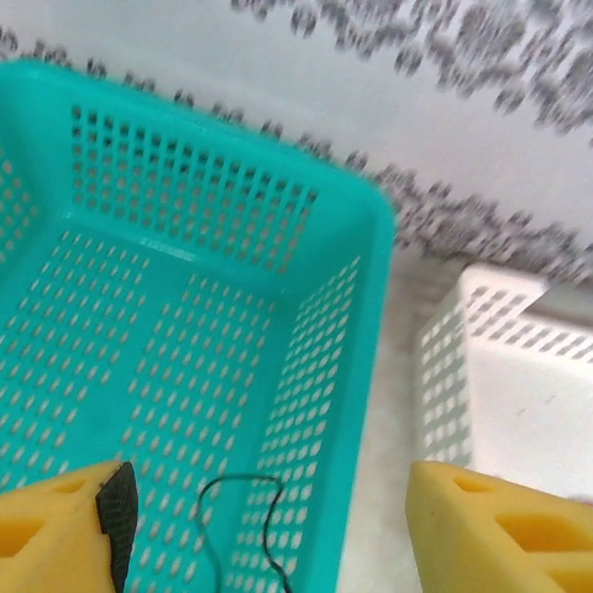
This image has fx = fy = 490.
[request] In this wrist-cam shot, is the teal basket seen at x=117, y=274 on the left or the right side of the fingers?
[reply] Looks like left.
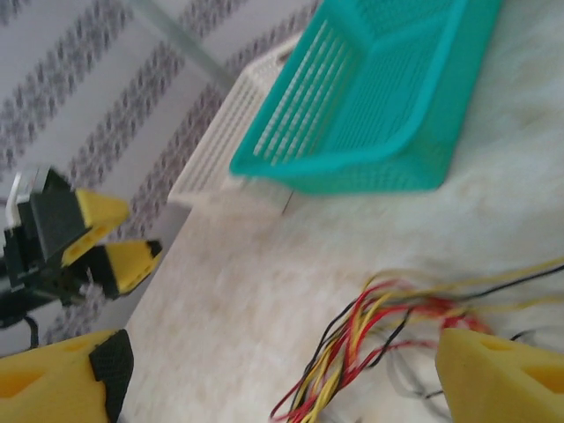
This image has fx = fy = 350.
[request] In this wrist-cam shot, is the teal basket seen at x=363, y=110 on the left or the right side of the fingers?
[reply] Looks like right.
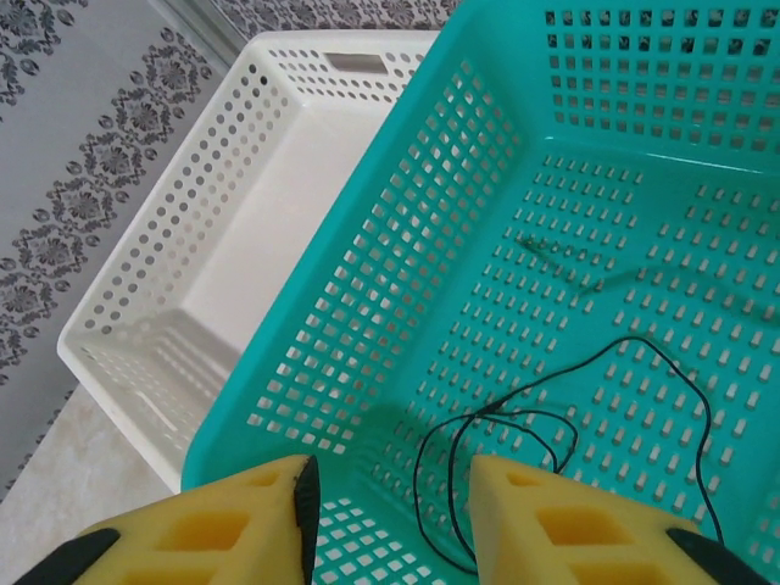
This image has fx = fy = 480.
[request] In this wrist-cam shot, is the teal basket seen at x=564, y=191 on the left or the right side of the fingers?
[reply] Looks like right.
